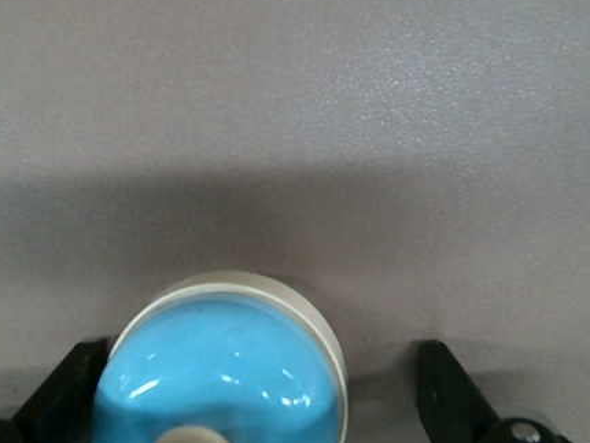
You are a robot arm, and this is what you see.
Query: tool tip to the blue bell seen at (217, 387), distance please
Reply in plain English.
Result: The distance separating the blue bell seen at (217, 387) from the fingertips is 5.0 cm.
